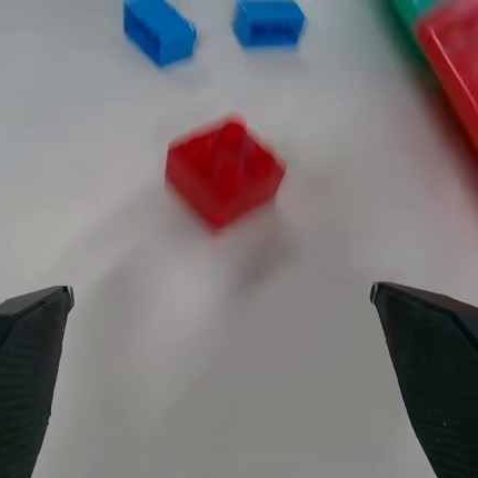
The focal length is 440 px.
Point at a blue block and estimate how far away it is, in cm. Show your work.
Position in the image: (264, 22)
Edges: (233, 23), (304, 23)
Size in the image = 304 − 233 = 71 px
Real size ≈ 3.5 cm
Depth = focal length × real size / size in the image = 440 × 3.5 / 71 = 21.7 cm
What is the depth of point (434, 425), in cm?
7.8
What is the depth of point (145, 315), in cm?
14.0
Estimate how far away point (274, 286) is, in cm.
15.3
